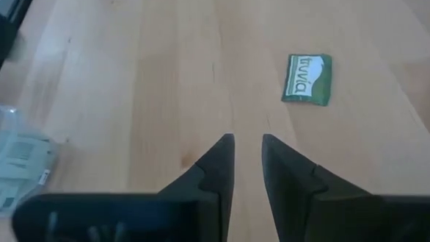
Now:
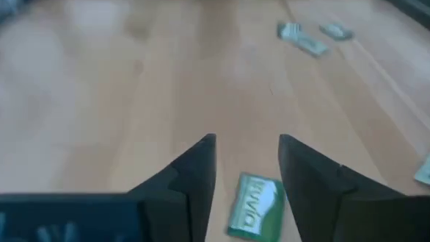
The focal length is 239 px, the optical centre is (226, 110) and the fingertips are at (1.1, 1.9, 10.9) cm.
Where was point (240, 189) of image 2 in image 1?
[290, 67]
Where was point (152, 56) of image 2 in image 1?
out of view
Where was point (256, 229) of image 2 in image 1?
[308, 92]
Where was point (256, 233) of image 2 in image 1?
[308, 95]
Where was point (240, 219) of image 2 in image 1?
[293, 88]
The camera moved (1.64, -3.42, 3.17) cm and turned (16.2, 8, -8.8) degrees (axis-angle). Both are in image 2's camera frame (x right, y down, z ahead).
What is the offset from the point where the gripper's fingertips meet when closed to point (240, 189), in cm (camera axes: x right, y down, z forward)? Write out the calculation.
In image 1: (290, 67)
Lens distortion: small
Corrected for the turn = (290, 67) rotated by (-16.2, -8, 8.8) degrees = (255, 143)
Disparity in y = 143 − 189 = -46 px
Pixels from centre = 143 − 110 = 33 px
Depth = (focal length × move down − pixels from centre × move ahead) / disparity = (239 × (-3.42) − 33 × 3.17) / (-46) = (-817.38 − 104.61) / (-46) = -921.99 / (-46) = 20.0 cm
Right of the camera = (x − centre x) × depth / focal length = (240 − 226) × 20.0 / 239 = 1.2 cm
Down from the camera = (y − centre y) × depth / focal length = (189 − 110) × 20.0 / 239 = 6.6 cm
Offset = (right, down, depth) − fingertips = (1.2, 6.6, 20.0) − (1.1, 1.9, 10.9) = (0.1, 4.7, 9.1) cm
Would closing now pinch that exact spot? no
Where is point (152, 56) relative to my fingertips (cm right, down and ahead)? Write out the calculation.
In image 1: out of view, so can't triangulate
Estimated depth ≈ 33.5 cm
Right of the camera = (x − centre x) × depth / focal length = (152 − 226) × 33.5 / 239 = -10.4 cm
Down from the camera = (y − centre y) × depth / focal length = (56 − 110) × 33.5 / 239 = -7.6 cm
Offset = (right, down, depth) − fingertips = (-10.4, -7.6, 33.5) − (1.1, 1.9, 10.9) = (-11.5, -9.5, 22.6) cm
Would closing now pinch that exact spot? no
